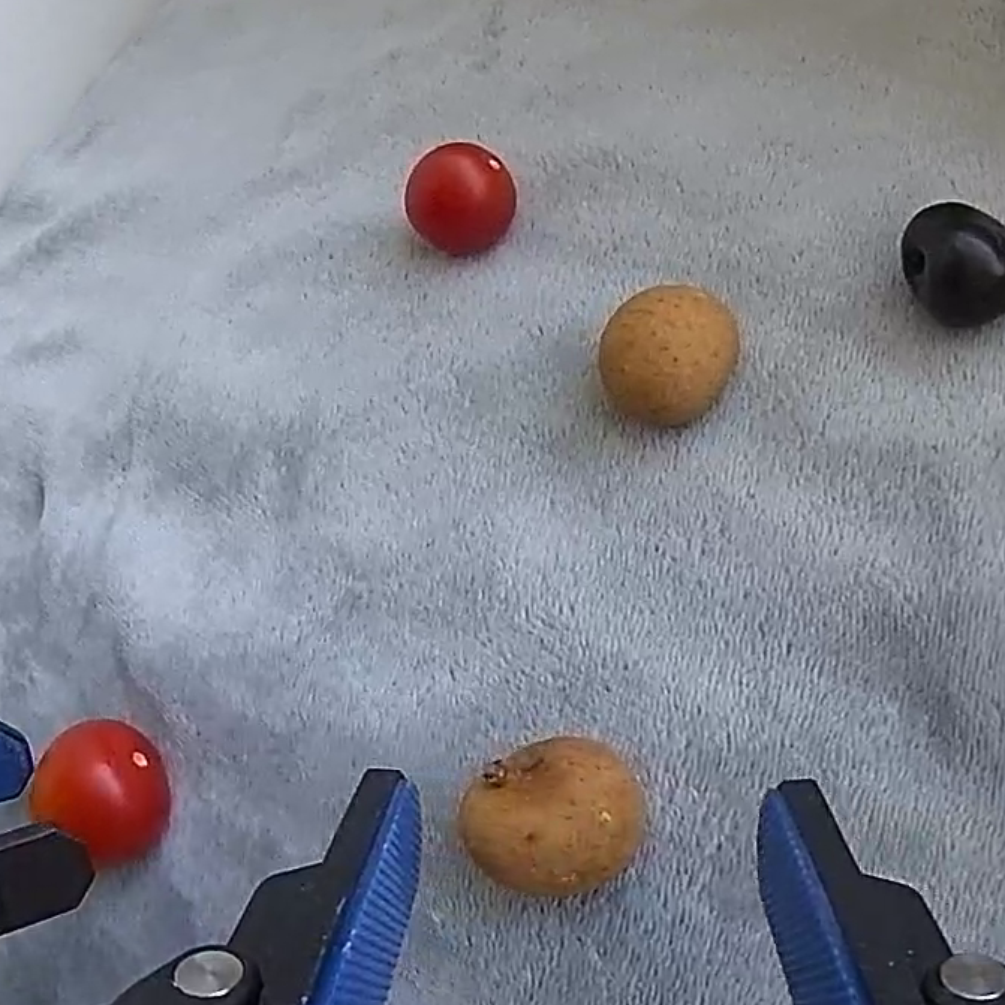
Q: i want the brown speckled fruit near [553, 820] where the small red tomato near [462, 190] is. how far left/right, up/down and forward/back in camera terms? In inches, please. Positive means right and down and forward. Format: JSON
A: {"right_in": -0.8, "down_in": -4.7, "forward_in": 2.1}
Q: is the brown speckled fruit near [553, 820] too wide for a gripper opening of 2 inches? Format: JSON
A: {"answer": false}
